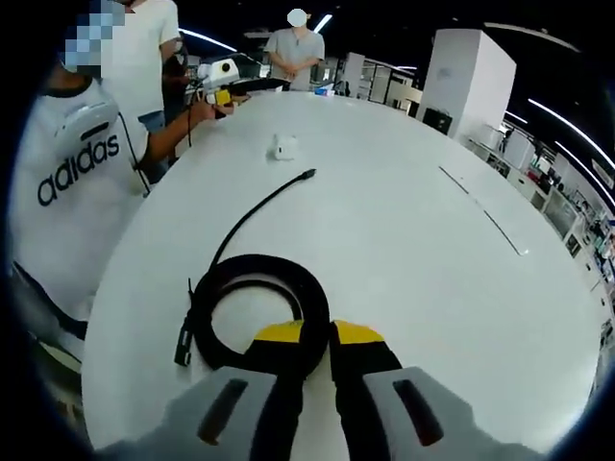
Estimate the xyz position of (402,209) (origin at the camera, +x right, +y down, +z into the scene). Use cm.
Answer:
(10.8, -3.2, 24.6)

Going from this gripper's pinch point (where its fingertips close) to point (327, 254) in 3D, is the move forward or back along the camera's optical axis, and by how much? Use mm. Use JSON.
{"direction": "forward", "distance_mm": 47}

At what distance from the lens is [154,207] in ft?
0.62

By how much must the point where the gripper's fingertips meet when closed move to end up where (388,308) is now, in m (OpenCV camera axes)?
(0.042, 0.002, 0.015)

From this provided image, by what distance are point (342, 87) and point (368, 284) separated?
21.599ft

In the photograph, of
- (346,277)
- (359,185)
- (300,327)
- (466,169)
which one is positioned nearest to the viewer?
(300,327)

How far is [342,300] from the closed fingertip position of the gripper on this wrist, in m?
0.02

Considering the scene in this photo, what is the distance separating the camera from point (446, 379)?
98 millimetres

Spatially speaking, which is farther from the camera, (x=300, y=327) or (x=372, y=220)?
(x=372, y=220)

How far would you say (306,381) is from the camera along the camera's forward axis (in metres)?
0.10

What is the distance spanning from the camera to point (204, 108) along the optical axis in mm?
375

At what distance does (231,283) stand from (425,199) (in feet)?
0.94

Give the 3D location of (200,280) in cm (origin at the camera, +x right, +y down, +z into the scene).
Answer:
(-8.6, 3.4, 12.7)

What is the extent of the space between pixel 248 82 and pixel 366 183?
1.111ft

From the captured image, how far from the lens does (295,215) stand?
208 millimetres

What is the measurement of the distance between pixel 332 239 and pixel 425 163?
0.38m

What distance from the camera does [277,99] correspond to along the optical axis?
954 millimetres

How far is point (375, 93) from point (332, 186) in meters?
7.01

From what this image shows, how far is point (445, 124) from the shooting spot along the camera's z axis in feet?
6.87

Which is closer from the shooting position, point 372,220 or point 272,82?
point 372,220

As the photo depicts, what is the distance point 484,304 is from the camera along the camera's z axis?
14.8 centimetres

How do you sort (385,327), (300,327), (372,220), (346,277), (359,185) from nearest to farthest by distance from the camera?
(300,327)
(385,327)
(346,277)
(372,220)
(359,185)

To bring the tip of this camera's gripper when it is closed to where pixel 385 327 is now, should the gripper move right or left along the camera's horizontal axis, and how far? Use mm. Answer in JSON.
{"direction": "right", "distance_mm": 37}

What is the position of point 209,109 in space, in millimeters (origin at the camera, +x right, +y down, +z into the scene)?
(-273, -316, 383)

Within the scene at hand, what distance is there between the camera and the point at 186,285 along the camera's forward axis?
0.13 meters

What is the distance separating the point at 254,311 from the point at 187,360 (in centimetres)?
5.9

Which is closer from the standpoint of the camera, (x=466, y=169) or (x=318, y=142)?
(x=318, y=142)
